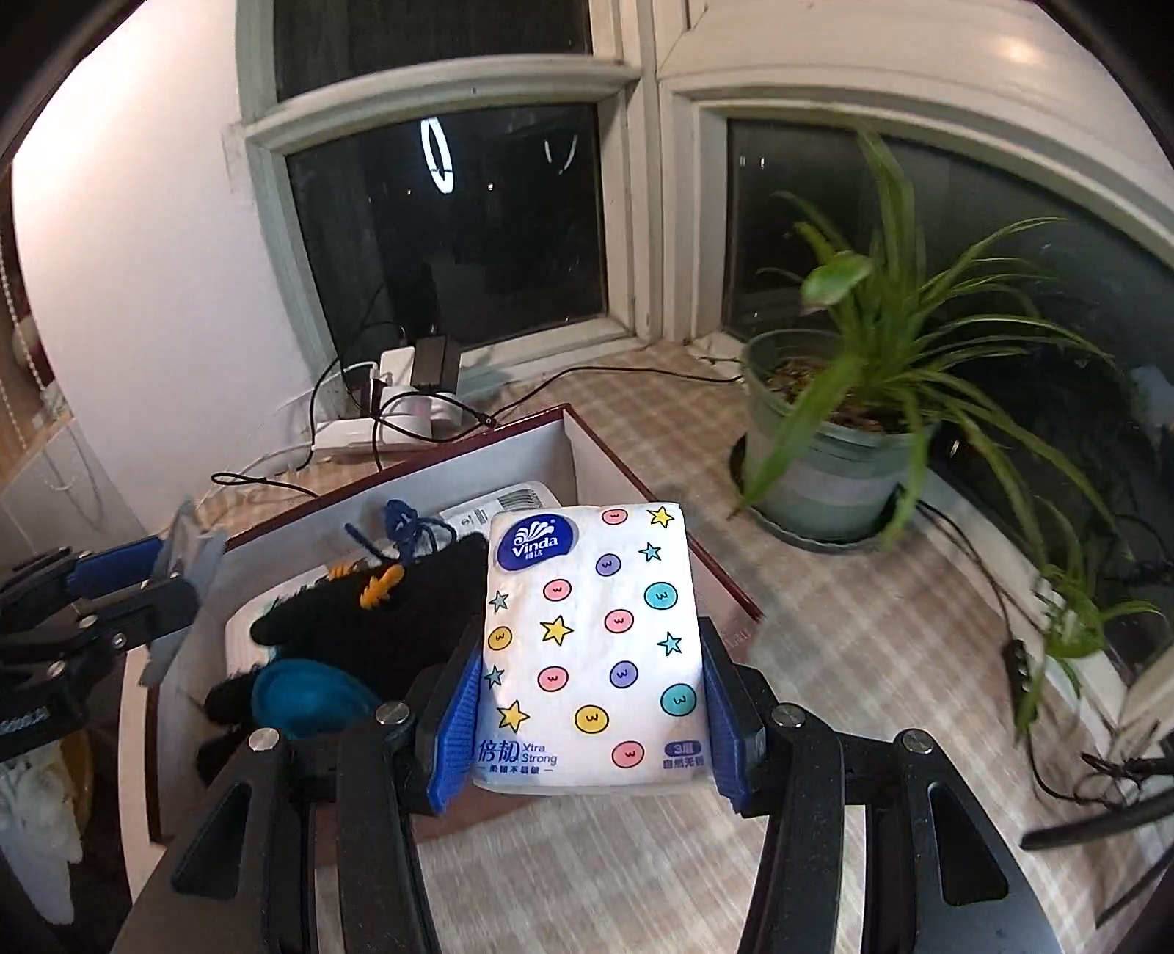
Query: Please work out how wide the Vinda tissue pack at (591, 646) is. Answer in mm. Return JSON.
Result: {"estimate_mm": 50}
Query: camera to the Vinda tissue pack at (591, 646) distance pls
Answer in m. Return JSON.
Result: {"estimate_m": 0.098}
